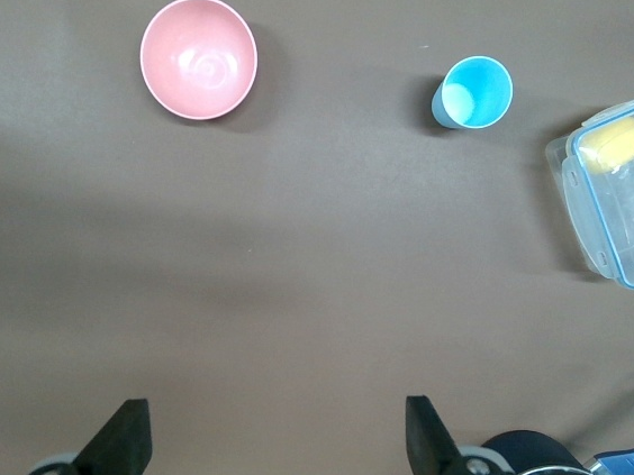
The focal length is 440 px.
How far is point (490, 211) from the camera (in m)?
0.571
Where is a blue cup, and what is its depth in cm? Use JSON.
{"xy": [474, 96], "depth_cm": 54.0}
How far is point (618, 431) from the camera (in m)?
0.615
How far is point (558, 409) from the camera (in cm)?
61.1
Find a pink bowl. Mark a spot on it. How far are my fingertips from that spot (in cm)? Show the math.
Where the fingertips would meet: pixel (279, 402), depth ≈ 16.4 cm
Pink bowl: pixel (199, 57), depth ≈ 53.8 cm
Forward = object depth - fingertip depth = 53.8 - 16.4 = 37.4 cm
Right of the fingertips ≈ -12.5 cm
Down from the fingertips ≈ -29.2 cm
Straight-line distance = sqrt(forward^2 + right^2 + down^2) = sqrt(37.4^2 + (-12.5)^2 + (-29.2)^2) = 49.1 cm
